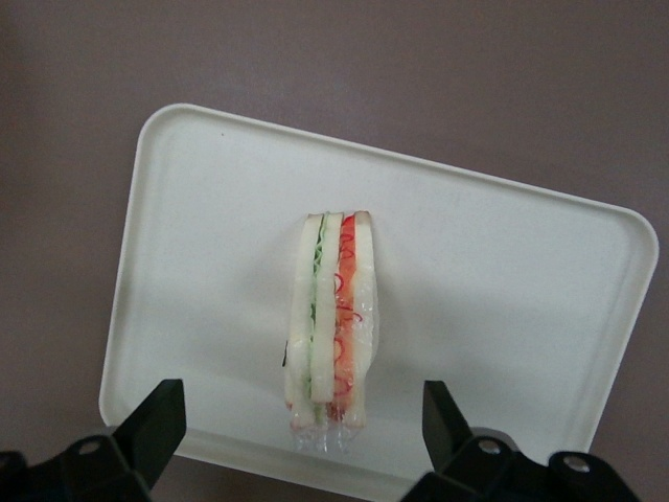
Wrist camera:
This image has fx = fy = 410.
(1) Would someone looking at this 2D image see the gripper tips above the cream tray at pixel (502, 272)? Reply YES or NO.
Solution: NO.
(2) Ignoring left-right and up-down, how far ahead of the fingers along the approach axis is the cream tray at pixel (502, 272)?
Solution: 5.4 in in the pointing direction.
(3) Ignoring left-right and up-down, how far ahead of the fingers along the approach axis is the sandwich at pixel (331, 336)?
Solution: 2.7 in in the pointing direction.
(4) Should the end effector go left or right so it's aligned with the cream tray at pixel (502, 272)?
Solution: That's right.
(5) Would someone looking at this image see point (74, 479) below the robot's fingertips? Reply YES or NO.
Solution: YES.
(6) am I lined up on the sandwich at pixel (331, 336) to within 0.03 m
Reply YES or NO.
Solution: YES.
